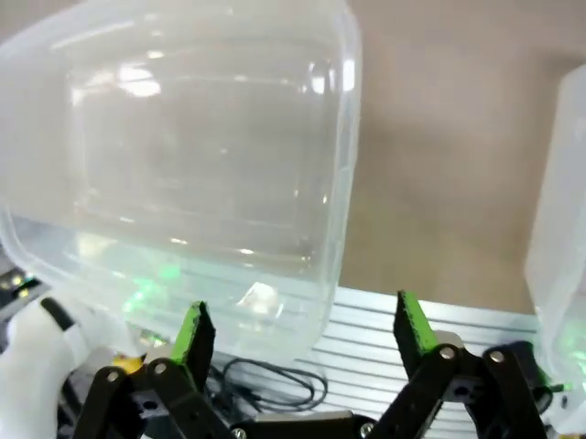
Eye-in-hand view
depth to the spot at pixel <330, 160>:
23.6 cm
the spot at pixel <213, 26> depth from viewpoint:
22.2 cm
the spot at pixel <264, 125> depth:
24.0 cm
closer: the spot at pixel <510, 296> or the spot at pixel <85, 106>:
the spot at pixel <510, 296>
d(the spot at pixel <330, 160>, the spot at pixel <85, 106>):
25.7 cm
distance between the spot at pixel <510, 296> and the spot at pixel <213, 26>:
32.2 cm
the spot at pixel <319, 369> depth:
48.7 cm
